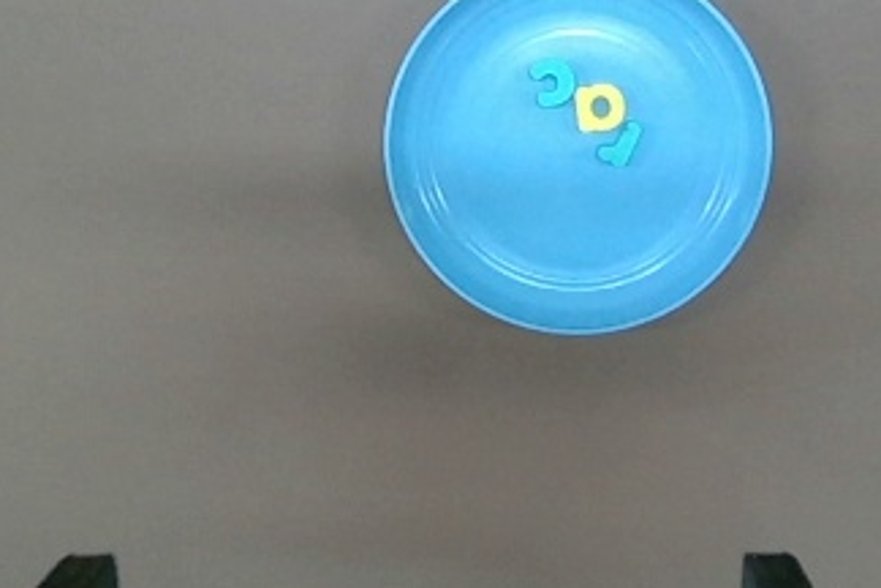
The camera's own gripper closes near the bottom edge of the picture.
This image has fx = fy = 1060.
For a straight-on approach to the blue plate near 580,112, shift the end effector 5.1cm right and 6.2cm up.
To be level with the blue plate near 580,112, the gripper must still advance 39.2cm.
